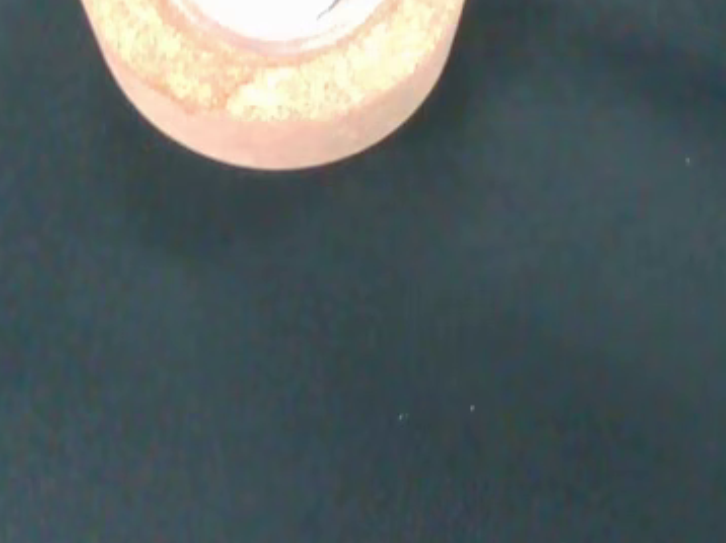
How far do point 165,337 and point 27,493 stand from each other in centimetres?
4.0

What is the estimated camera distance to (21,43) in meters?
0.263

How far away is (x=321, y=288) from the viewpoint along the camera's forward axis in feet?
0.839

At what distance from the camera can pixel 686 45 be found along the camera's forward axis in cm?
27.4

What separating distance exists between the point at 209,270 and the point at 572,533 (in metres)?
0.091

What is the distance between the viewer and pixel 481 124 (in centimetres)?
26.6

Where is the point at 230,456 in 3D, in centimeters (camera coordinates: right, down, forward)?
(-2.6, 3.7, 24.7)

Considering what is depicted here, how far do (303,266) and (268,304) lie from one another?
1.1 centimetres

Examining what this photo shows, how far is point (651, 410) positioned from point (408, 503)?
5.4cm

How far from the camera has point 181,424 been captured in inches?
9.74

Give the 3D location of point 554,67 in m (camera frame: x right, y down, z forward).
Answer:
(0.042, -0.045, 0.270)

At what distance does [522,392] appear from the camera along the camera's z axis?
0.832 feet

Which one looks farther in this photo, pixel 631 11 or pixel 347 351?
pixel 631 11

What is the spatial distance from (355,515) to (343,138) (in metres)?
0.075

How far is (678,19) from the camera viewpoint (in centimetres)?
27.5

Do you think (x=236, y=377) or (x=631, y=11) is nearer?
(x=236, y=377)

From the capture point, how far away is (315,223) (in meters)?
0.259

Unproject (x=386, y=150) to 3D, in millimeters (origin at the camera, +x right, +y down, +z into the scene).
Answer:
(5, -26, 263)

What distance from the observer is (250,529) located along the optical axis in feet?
0.799

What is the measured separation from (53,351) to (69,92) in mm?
55
